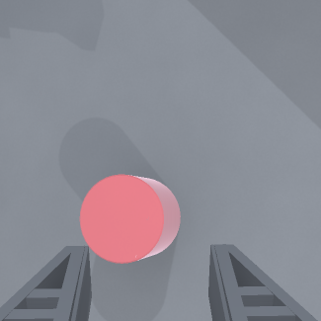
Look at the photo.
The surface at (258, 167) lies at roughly 20.8 centimeters from the camera.
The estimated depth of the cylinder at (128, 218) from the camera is 19.1 centimeters.
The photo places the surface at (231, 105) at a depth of 21.3 centimeters.
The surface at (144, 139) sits 22.0 centimeters from the camera.
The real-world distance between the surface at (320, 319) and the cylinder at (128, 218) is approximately 7.9 centimeters.
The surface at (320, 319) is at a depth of 19.8 centimeters.
